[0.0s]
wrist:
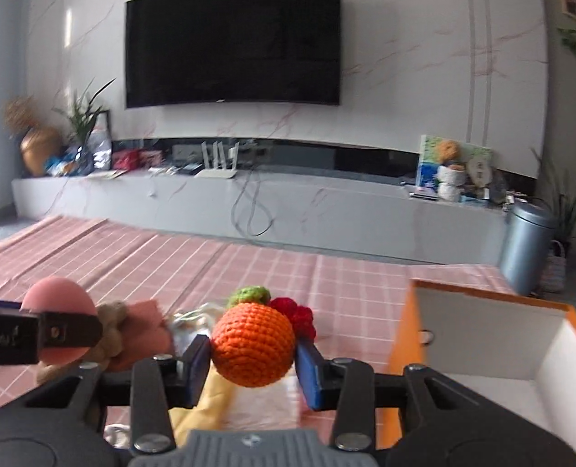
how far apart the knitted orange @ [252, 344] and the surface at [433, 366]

Roughly 31.7 centimeters in a straight line.

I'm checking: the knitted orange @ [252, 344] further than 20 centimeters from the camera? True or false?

false

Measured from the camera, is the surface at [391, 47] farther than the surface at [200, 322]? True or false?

true

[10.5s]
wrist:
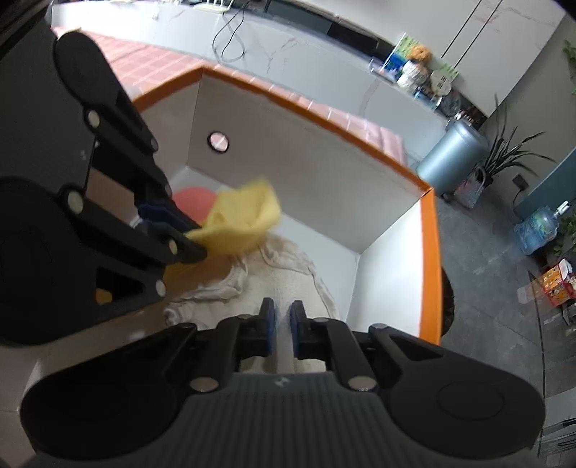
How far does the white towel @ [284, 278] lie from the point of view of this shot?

Estimated at 15.3 centimeters.

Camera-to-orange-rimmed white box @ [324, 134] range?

About 18.9 centimeters from the camera.

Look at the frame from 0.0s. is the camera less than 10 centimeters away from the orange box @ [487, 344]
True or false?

false

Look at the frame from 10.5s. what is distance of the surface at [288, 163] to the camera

About 22.1 centimeters.

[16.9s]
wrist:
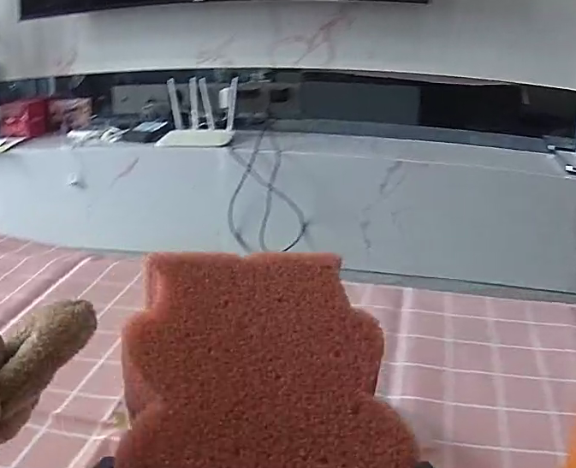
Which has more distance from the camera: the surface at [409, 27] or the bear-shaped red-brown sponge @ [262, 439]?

The surface at [409, 27] lies farther out.

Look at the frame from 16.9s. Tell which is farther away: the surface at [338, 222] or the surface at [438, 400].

That would be the surface at [338, 222].

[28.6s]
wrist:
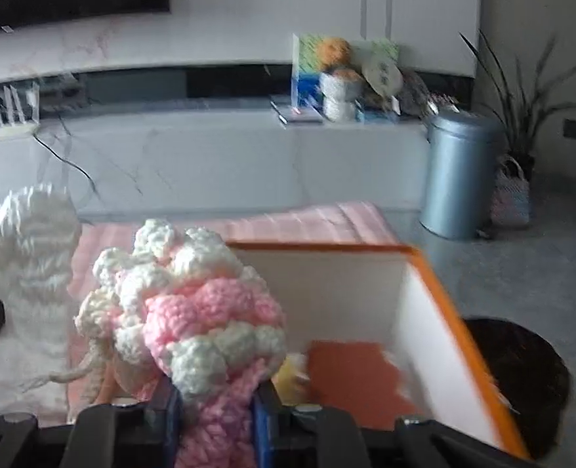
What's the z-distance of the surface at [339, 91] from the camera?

Somewhere near 168.2 centimeters.

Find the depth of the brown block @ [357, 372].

35.7 centimeters.

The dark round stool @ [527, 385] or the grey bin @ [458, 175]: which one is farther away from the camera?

The grey bin is the farther one.

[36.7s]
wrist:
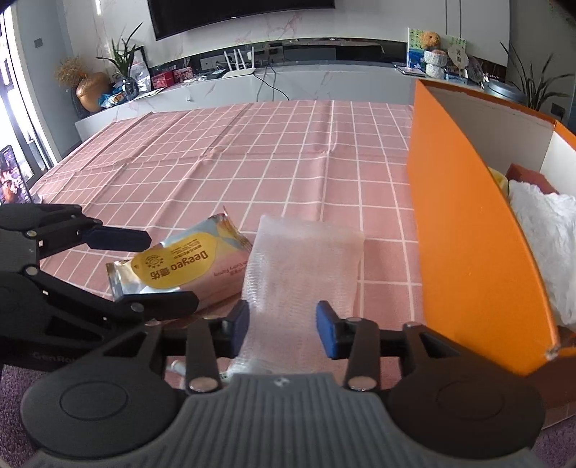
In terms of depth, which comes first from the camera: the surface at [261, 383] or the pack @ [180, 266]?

Closer: the surface at [261, 383]

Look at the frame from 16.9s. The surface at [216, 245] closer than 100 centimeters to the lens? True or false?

false

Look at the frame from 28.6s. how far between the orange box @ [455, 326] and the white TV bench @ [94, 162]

approx 151.6 centimeters

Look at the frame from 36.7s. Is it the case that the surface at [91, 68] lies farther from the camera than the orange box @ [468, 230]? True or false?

true

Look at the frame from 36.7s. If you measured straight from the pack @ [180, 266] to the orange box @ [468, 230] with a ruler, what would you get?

They're about 18.8 centimeters apart.

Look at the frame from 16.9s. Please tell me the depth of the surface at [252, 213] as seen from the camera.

Close to 167.0 centimeters.

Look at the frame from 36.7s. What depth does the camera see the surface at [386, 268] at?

Roughly 20.9 centimeters.

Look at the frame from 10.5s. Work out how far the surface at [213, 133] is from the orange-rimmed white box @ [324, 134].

Around 10.0 centimeters.

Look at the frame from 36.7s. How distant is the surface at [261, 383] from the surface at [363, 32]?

I get 181.0 centimeters.

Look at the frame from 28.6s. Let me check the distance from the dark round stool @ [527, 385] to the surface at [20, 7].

The distance is about 186.5 centimeters.

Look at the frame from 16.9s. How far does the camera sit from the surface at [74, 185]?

About 176.2 centimeters.

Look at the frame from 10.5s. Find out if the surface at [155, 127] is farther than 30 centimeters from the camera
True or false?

false

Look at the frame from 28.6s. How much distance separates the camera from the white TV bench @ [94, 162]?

158.1 centimeters, roughly.

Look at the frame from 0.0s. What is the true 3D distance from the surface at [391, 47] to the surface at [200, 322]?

Estimated: 167.1 centimeters.

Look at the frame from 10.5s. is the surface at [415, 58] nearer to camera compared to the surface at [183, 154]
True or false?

false

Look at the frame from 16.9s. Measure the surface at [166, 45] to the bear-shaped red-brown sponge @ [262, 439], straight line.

Somewhere around 185.7 centimeters.

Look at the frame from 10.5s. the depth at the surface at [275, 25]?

Estimated at 110.6 centimeters.

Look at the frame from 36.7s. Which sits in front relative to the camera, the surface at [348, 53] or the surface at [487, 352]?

the surface at [487, 352]

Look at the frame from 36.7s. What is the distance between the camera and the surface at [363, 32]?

I'd estimate 121.3 centimeters.

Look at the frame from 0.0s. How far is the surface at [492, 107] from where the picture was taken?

About 148.6 centimeters.

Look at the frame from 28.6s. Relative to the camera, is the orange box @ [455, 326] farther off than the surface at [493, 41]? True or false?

false

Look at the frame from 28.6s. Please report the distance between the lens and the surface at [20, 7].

Close to 143.4 centimeters.

